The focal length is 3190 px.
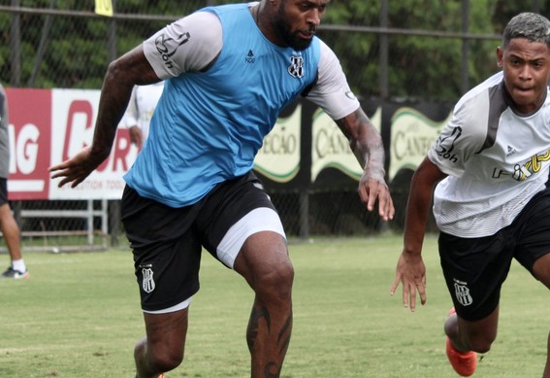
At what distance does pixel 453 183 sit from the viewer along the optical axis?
14.8m

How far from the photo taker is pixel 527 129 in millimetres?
14006

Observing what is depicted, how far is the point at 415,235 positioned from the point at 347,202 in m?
36.3

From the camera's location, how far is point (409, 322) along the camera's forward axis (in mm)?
24354

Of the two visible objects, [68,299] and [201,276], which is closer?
[68,299]

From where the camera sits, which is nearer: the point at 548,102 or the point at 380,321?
the point at 548,102

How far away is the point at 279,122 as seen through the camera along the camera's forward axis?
142ft

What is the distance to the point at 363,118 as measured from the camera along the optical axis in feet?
46.6

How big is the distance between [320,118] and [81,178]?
3075 centimetres

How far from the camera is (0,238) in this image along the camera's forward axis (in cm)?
4326

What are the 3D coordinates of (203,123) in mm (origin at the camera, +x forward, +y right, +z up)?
(13721, -309, 280)

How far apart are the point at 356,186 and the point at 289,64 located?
33.1m

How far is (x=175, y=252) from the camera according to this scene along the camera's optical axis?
45.1 ft

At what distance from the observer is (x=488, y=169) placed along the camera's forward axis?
14.3 meters

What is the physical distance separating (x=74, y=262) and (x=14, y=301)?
9.66 meters

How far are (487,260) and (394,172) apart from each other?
3227cm

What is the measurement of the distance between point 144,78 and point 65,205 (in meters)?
31.8

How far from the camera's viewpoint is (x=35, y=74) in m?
42.9

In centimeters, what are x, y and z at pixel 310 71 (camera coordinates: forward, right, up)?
(1386, 16, 51)

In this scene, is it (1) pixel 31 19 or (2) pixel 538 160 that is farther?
(1) pixel 31 19

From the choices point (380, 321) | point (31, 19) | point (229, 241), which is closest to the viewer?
point (229, 241)

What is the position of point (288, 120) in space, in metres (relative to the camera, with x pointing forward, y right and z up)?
(43.78, 0.19, 0.93)

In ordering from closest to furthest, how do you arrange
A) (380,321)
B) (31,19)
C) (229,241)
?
(229,241) → (380,321) → (31,19)
